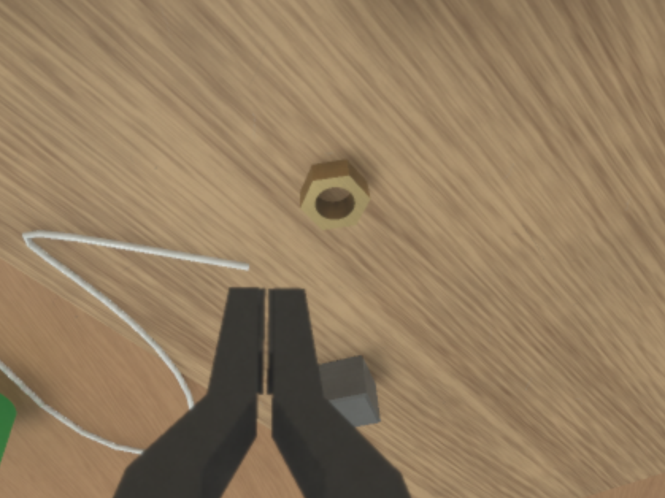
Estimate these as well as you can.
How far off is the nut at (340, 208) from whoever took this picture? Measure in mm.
Approximately 233mm.
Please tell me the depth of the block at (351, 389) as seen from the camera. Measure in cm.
Approximately 28.9cm.
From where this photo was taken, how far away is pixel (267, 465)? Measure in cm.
Approximately 38.1cm.
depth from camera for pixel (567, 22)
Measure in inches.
Approximately 7.6in.
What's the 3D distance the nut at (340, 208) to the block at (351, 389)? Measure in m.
Approximately 0.108m.
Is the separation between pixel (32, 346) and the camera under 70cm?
Yes.
